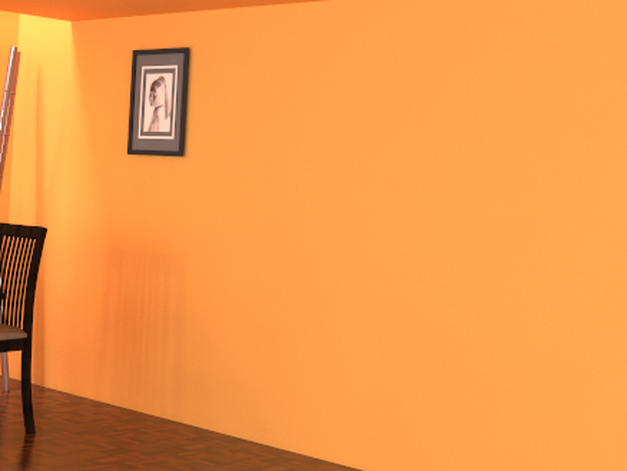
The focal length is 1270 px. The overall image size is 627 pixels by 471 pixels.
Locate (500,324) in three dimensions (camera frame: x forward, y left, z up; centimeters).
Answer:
(423, -61, -29)

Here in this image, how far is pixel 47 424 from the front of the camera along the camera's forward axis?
5072 mm

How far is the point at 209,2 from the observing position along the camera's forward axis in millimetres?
4954

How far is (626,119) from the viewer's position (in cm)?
393

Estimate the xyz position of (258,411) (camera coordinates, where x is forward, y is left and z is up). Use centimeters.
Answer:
(499, 22, -69)

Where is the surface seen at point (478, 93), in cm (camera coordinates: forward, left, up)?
(430, -56, 48)

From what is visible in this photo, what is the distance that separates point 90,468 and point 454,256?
1.45 m

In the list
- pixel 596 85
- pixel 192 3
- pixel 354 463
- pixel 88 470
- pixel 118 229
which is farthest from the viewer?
pixel 118 229

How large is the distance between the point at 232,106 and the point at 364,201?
31.3 inches

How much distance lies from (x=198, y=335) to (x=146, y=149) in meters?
0.84

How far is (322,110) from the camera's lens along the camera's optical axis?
15.6 feet

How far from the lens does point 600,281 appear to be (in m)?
3.99

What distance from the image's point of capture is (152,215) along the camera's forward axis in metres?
5.42

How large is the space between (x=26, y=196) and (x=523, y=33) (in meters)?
2.83

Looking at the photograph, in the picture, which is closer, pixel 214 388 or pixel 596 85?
pixel 596 85

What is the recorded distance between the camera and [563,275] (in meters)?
4.08

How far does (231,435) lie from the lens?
508 centimetres

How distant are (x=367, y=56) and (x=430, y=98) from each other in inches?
13.2

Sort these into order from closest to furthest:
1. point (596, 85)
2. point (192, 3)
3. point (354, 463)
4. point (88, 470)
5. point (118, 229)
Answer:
point (596, 85) → point (88, 470) → point (354, 463) → point (192, 3) → point (118, 229)

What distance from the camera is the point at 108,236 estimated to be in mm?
5629

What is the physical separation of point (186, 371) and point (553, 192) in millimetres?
1876

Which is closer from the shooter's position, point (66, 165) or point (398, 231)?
point (398, 231)

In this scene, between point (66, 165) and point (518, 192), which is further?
point (66, 165)
